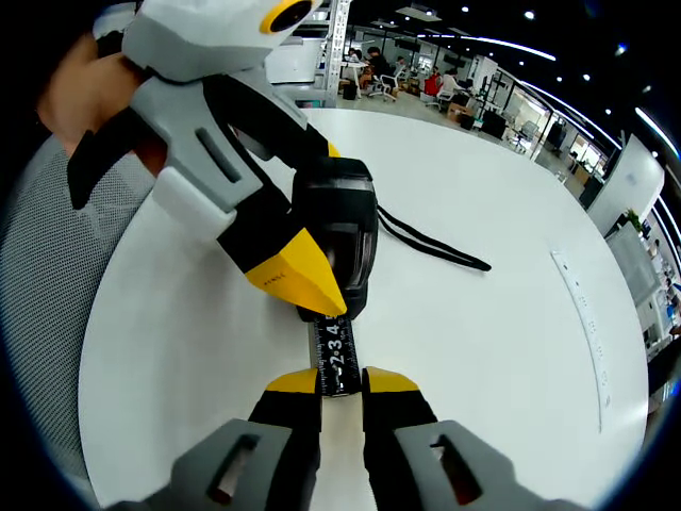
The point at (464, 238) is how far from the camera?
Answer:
21.0 centimeters
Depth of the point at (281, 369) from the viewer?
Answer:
12.3 centimeters
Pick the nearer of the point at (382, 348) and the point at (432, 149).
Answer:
the point at (382, 348)
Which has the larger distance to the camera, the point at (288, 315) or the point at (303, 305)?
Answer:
the point at (288, 315)
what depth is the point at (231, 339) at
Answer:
13.0 centimeters
